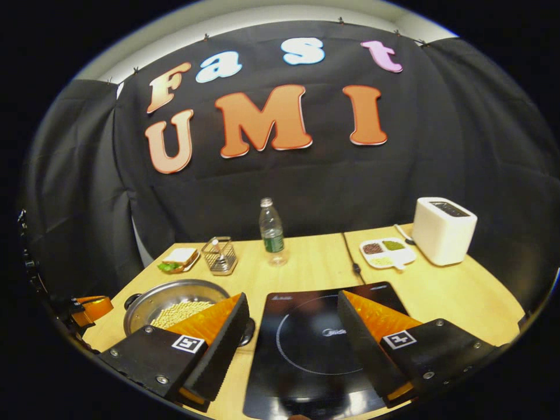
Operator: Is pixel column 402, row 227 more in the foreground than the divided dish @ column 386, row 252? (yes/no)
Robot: no
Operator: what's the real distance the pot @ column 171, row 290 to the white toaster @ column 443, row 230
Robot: That's roughly 724 mm.
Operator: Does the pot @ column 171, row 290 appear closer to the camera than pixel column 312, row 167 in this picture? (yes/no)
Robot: yes
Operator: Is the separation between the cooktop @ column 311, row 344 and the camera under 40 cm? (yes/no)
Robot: yes
